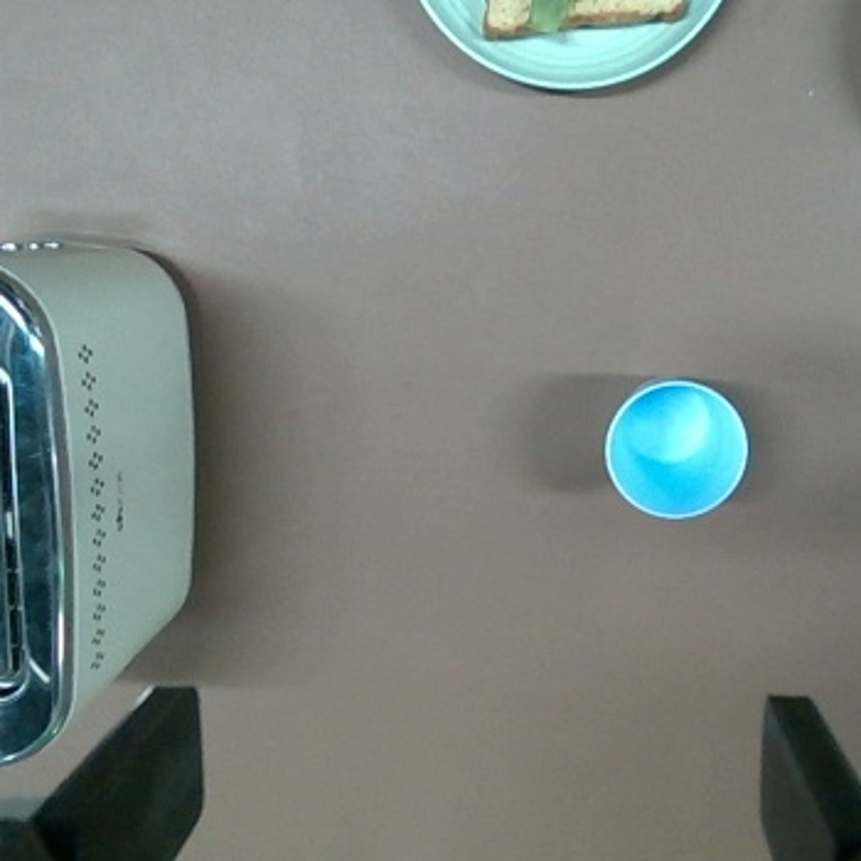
> Suppose a light puff of air blows the blue cup at (675,439) slightly toward the camera's left. Do the blue cup at (675,439) and the toaster at (13,370) end up further apart or closer together? Format: JSON
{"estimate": "closer together"}
> If the blue cup at (675,439) and the toaster at (13,370) swapped places, which one would move leftward in the picture, the toaster at (13,370) or the blue cup at (675,439)? Format: JSON
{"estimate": "the blue cup"}
